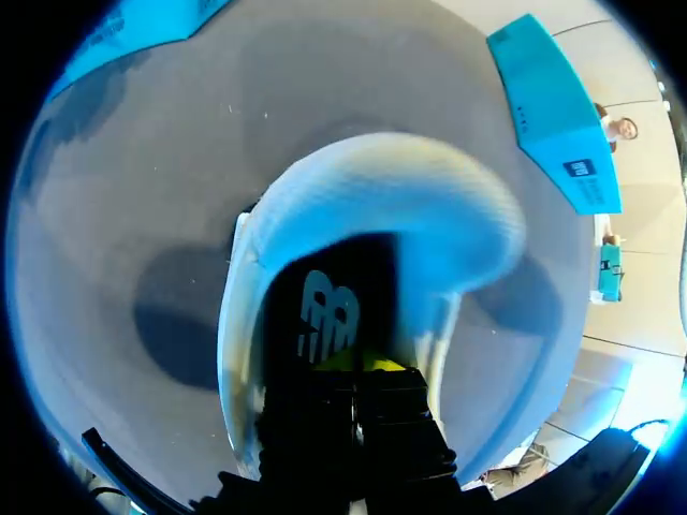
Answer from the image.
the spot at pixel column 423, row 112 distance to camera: 16 cm
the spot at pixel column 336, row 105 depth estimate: 14 cm
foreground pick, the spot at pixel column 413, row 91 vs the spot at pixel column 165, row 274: the spot at pixel column 165, row 274
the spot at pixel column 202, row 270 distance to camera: 11 cm
